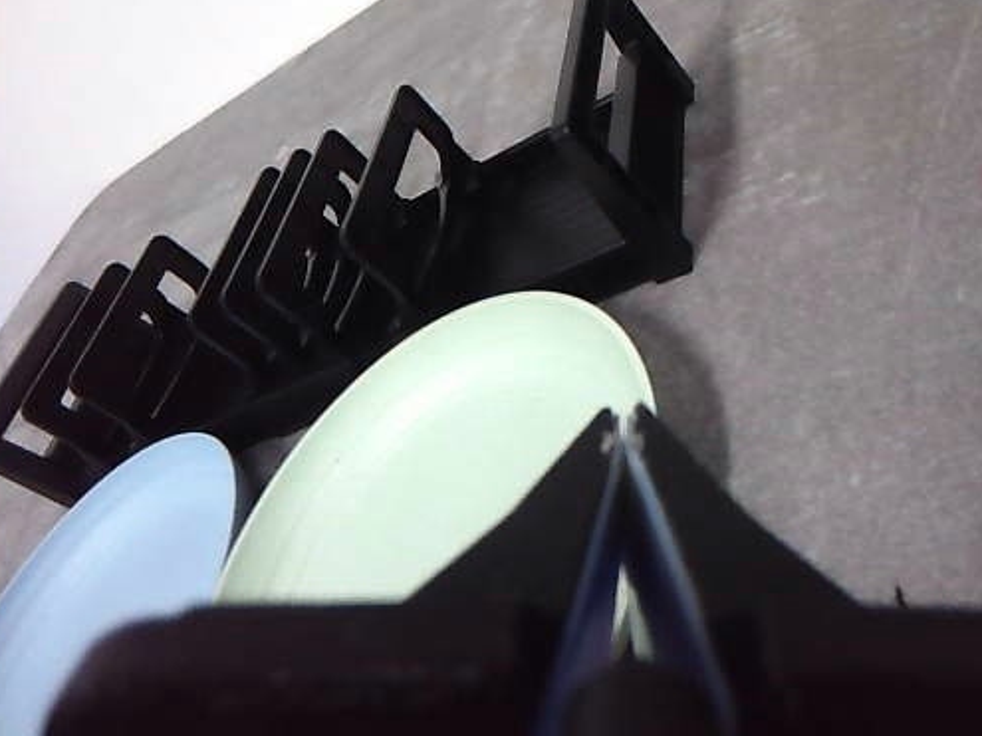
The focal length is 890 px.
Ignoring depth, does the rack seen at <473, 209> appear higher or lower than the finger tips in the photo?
higher
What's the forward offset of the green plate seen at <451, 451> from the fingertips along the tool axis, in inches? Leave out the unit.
6.8
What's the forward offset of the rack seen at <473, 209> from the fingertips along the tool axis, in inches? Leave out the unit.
12.0
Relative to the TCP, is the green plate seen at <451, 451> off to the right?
no
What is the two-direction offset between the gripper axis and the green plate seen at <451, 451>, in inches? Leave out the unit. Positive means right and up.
[-2.6, -4.6]
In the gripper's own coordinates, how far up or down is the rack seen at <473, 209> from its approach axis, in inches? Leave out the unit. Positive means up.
-2.6
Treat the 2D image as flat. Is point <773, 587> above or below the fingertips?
below
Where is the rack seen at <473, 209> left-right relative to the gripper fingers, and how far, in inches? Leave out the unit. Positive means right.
-2.9
